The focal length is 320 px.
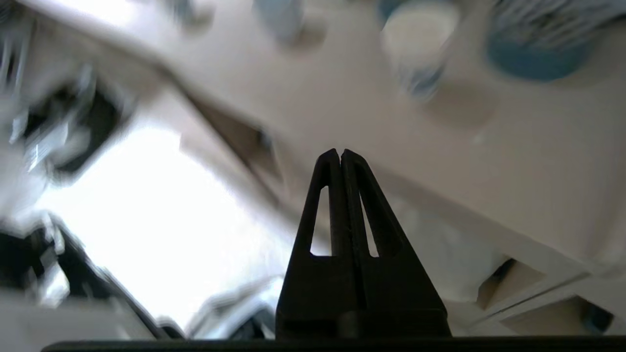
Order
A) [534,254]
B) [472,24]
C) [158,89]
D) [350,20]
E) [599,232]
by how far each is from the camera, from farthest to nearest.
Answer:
[158,89], [350,20], [472,24], [534,254], [599,232]

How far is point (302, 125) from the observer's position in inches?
18.82

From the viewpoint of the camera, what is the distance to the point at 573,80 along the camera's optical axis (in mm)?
387

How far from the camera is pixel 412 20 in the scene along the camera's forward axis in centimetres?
37.6

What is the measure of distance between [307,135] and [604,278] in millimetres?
363

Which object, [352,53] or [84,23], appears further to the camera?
[84,23]

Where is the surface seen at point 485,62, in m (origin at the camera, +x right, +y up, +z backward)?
(0.235, 0.155, -0.437)

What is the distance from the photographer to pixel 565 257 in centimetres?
30.4

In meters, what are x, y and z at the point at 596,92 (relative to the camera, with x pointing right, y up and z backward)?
(0.329, 0.097, -0.371)

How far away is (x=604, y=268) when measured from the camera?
11.15 inches

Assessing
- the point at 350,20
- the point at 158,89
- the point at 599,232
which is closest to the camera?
the point at 599,232

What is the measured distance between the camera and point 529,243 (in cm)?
33.2

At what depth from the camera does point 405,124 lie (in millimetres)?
425

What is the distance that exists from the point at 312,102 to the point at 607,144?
36.0 centimetres

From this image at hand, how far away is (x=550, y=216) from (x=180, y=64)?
0.671 metres

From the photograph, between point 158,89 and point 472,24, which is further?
point 158,89

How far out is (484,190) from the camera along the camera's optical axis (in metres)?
0.354

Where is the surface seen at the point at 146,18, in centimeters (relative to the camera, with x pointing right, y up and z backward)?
(-42.8, 40.0, -81.2)

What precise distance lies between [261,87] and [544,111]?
1.342ft

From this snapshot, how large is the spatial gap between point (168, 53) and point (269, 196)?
636 millimetres

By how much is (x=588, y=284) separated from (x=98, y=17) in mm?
1222

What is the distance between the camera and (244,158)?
1.044m

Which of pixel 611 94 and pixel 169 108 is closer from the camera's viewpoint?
pixel 611 94
